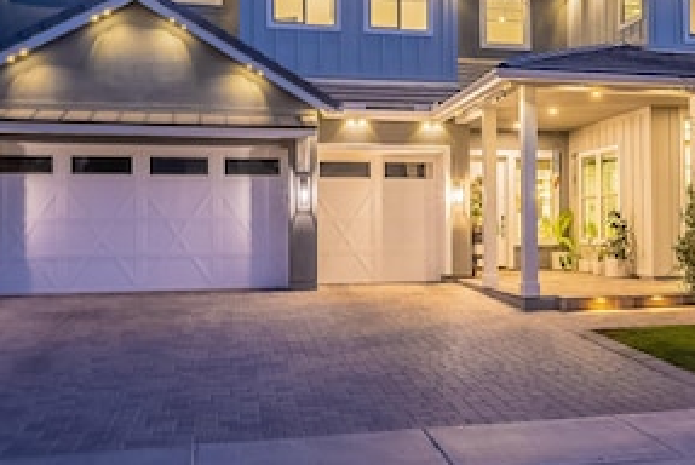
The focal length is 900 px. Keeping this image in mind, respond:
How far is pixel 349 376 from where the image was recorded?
8.85 m

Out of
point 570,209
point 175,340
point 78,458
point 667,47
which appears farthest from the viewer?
point 570,209

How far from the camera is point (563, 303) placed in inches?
517

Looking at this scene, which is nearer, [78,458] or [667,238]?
[78,458]

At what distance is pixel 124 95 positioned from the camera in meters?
16.3

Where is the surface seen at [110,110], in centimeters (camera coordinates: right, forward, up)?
(-401, 1634, 214)

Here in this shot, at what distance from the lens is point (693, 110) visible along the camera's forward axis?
1364 cm

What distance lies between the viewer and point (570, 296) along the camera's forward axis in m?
13.4

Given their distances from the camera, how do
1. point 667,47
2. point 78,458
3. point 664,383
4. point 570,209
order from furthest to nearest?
point 570,209 > point 667,47 > point 664,383 > point 78,458

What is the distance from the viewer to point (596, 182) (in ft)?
59.0

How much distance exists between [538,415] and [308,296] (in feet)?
29.8

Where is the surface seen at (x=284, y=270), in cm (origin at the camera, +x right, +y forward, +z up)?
(-111, 1707, -68)

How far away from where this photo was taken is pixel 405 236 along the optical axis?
18.1m

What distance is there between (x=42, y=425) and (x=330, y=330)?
4.92 meters

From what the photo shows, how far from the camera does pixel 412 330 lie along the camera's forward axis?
11599 millimetres

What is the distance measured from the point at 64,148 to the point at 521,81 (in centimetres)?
839

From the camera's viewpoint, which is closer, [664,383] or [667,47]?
[664,383]

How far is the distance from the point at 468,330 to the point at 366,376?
9.84 feet

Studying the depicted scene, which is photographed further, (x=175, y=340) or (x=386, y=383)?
(x=175, y=340)

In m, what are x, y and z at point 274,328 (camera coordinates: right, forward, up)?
(-0.91, 12.19, -1.25)

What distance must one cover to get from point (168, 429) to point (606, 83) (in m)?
8.78

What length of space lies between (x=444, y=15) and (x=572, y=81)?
627 centimetres

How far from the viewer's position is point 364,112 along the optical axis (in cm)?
1723
